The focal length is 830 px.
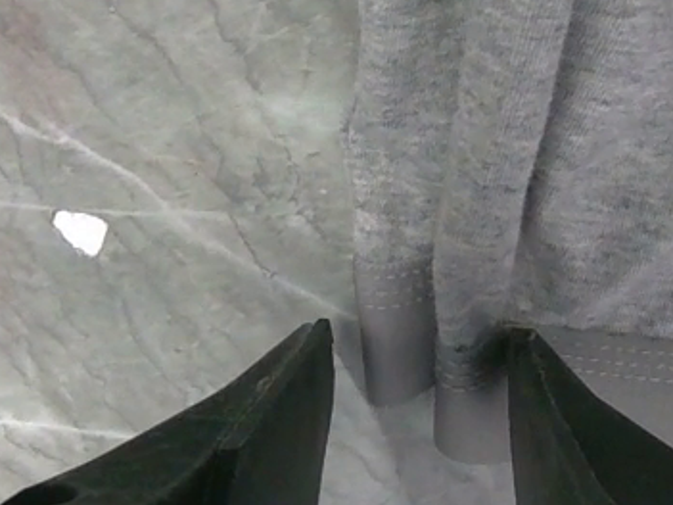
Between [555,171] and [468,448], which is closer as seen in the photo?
[555,171]

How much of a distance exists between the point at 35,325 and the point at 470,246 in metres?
0.089

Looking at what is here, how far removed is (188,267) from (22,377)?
0.047 metres

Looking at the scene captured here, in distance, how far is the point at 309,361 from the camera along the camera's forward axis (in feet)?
0.427

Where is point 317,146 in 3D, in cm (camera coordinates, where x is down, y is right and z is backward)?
(-1.8, -0.3, -14.4)

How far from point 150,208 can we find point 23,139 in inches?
0.97

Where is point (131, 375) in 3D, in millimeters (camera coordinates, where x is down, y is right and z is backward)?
(25, -41, -174)

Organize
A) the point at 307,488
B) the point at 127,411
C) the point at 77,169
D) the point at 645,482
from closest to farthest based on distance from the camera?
the point at 645,482, the point at 307,488, the point at 77,169, the point at 127,411

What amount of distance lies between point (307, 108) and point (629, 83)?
0.174 ft

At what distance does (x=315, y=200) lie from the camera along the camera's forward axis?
0.488 ft

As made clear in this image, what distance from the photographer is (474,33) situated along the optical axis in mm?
126

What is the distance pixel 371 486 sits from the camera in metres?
0.177

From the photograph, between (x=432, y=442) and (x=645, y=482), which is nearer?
(x=645, y=482)

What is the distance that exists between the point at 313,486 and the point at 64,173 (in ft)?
0.234

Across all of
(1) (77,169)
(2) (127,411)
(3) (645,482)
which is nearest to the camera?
(3) (645,482)

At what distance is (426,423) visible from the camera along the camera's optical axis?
0.167m

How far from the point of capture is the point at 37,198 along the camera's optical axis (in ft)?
0.523

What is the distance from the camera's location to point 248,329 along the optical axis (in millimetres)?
164

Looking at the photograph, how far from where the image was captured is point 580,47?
12.4 cm

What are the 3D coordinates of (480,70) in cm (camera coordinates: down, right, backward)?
(-2.8, 2.2, -12.7)

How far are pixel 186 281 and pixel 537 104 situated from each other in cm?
7.4

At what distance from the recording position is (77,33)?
14.3 centimetres

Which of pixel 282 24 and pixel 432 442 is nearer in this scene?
pixel 282 24
